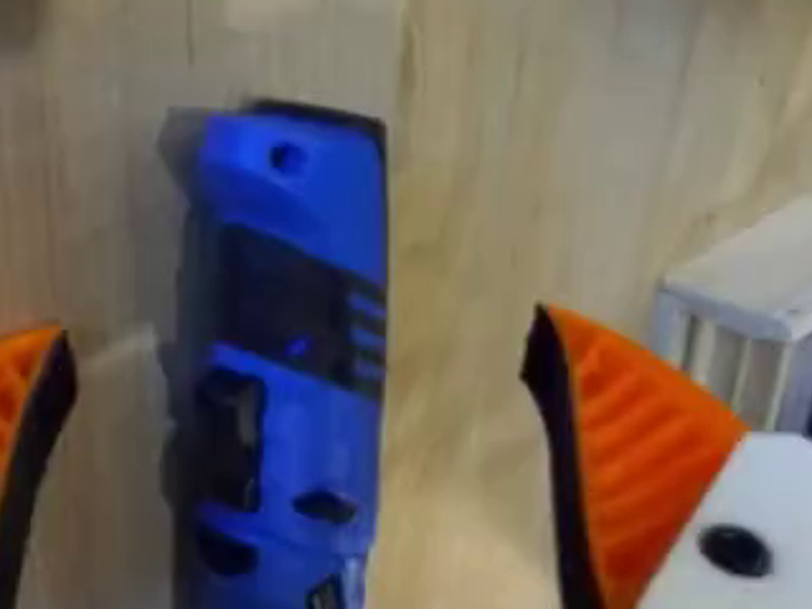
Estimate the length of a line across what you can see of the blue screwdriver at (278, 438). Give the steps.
True span ~ 4.4 cm
Opposite edges: (192, 436), (380, 442)
Span in pixels = sqrt((380 - 192)**2 + (442 - 436)**2) = 188 px
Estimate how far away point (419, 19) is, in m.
0.230
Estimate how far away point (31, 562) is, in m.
0.217
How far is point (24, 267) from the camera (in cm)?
18.8
